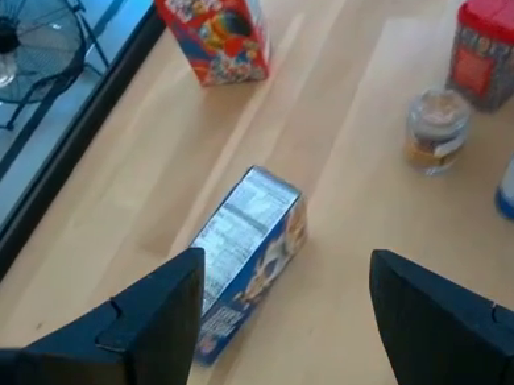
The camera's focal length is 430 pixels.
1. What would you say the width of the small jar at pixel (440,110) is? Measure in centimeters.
3.8 cm
